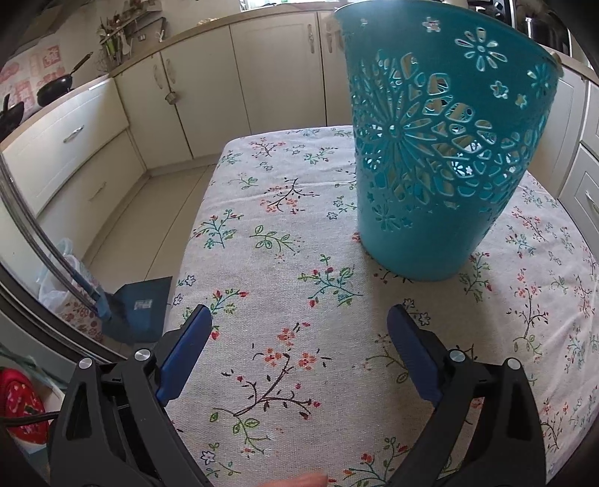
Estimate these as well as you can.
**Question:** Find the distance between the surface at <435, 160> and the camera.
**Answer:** 80 mm

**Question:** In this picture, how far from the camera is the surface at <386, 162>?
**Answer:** 103 mm

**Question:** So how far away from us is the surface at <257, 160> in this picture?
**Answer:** 270 mm

